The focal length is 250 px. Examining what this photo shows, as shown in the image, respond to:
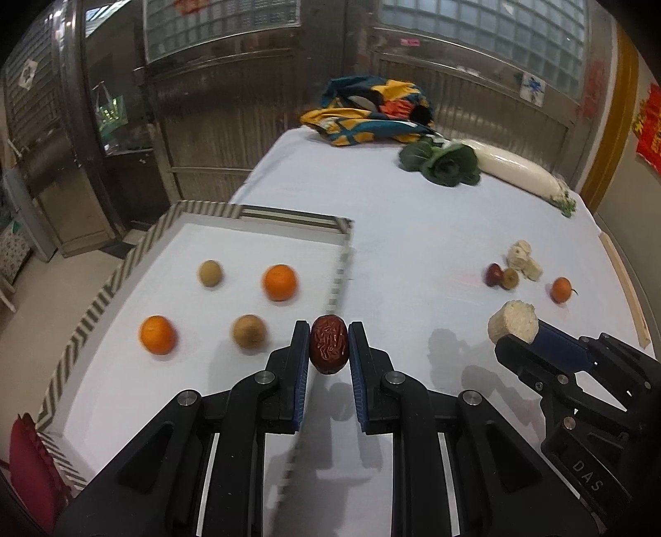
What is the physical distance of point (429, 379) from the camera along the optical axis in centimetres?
18.1

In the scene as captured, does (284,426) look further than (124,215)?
No

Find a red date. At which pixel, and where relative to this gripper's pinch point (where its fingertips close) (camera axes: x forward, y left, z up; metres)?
(329, 344), offset (-0.019, -0.001, 0.001)

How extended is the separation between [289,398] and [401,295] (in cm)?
18.5

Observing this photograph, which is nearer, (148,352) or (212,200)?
(148,352)

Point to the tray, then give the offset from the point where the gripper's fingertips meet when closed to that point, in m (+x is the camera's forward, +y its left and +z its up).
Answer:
[207,209], offset (0.151, 0.147, 0.109)

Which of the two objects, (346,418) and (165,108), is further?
(165,108)

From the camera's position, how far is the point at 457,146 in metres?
0.356

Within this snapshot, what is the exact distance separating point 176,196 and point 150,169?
12.55 inches

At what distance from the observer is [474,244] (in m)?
0.293

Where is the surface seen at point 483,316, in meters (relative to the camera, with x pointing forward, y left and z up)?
(0.221, -0.158, -0.047)

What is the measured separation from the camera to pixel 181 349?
0.188 metres

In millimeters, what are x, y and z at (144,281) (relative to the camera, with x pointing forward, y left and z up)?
(234, 206, -14)

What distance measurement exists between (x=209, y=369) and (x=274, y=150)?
461 millimetres

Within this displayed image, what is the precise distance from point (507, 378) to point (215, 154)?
1036 mm

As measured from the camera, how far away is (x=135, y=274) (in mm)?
226

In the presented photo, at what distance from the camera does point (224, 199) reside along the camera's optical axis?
996 mm

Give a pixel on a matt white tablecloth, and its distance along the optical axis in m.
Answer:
(413, 231), 0.302 m

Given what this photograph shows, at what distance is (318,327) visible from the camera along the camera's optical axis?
0.117 m

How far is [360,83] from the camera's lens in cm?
49.8
